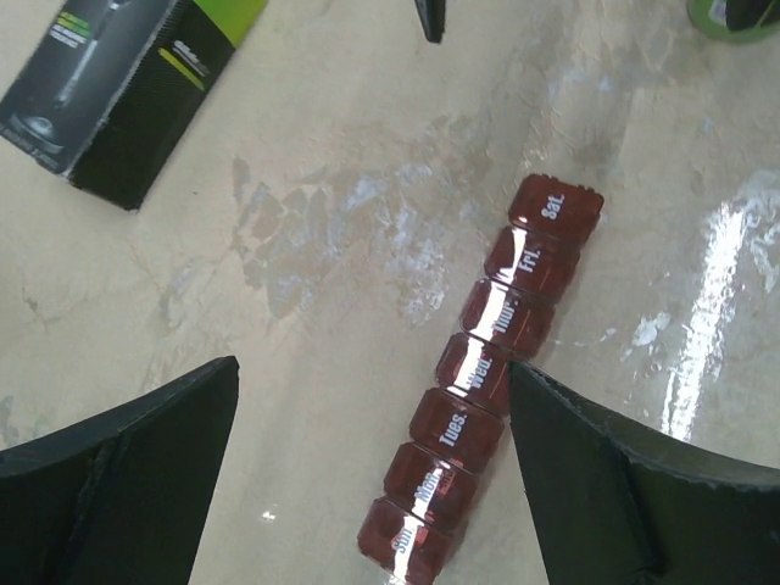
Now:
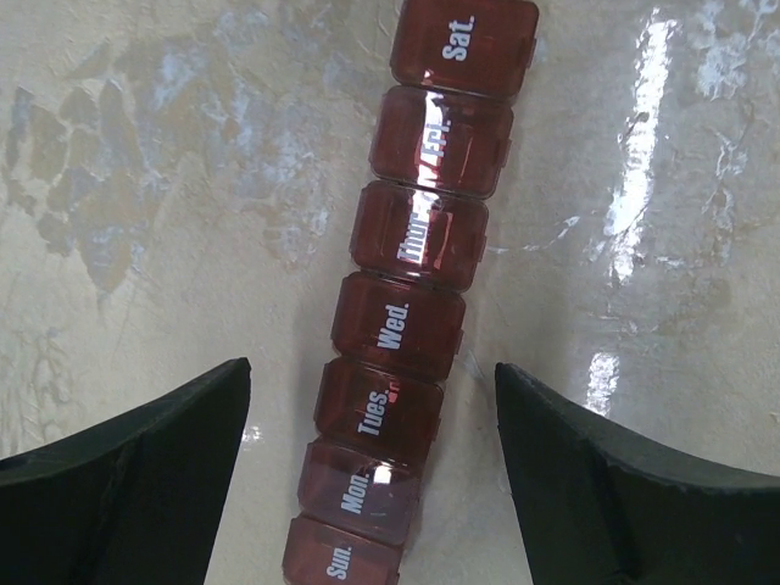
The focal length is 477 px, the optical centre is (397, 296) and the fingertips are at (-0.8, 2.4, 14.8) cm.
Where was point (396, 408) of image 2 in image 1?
[469, 429]
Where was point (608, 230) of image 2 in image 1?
[635, 342]
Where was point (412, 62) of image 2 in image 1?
[522, 214]
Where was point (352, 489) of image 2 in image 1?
[425, 483]
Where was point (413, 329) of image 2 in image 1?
[492, 377]
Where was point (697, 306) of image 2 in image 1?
[694, 407]
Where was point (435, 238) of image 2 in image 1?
[517, 321]
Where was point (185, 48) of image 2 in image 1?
[375, 178]
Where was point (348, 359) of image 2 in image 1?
[443, 389]
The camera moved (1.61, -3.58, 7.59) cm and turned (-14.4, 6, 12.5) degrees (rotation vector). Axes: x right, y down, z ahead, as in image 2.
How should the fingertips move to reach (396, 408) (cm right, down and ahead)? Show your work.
In image 1: (469, 429)
Lens distortion: small
With the camera's turn undone = (469, 429) rotated by (14.4, -6, -12.5) degrees = (430, 293)
Parallax in y = 293 - 408 = -115 px
Pixels from centre = 293 - 296 = -3 px
Depth = (focal length * move down - pixels from centre * move ahead) / parallax = (477 * (-3.58) - (-3) * 7.59) / (-115) = (-1707.66 - (-22.77)) / (-115) = -1684.89 / (-115) = 14.7 cm
Right of the camera = (x - centre x) * depth / focal length = (396 - 397) * 14.7 / 477 = 0.0 cm
Down from the camera = (y - centre y) * depth / focal length = (408 - 296) * 14.7 / 477 = 3.5 cm
From the fingertips = (right, down, depth) - fingertips = (0.0, 3.5, 14.7) - (-0.8, 2.4, 14.8) = (0.8, 1.1, -0.1) cm
Is that point where the fingertips would close? yes
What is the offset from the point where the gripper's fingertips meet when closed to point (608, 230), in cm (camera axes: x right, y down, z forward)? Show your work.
In image 1: (635, 342)
Lens distortion: small
With the camera's turn undone = (635, 342) rotated by (14.4, -6, -12.5) degrees = (571, 177)
Parallax in y = 177 - 230 = -53 px
Pixels from centre = 177 - 296 = -119 px
Depth = (focal length * move down - pixels from centre * move ahead) / parallax = (477 * (-3.58) - (-119) * 7.59) / (-53) = (-1707.66 - (-903.21)) / (-53) = -804.45 / (-53) = 15.2 cm
Right of the camera = (x - centre x) * depth / focal length = (608 - 397) * 15.2 / 477 = 6.7 cm
Down from the camera = (y - centre y) * depth / focal length = (230 - 296) * 15.2 / 477 = -2.1 cm
From the fingertips = (right, down, depth) - fingertips = (6.7, -2.1, 15.2) - (-0.8, 2.4, 14.8) = (7.5, -4.5, 0.4) cm
Is that point where the fingertips would close? no
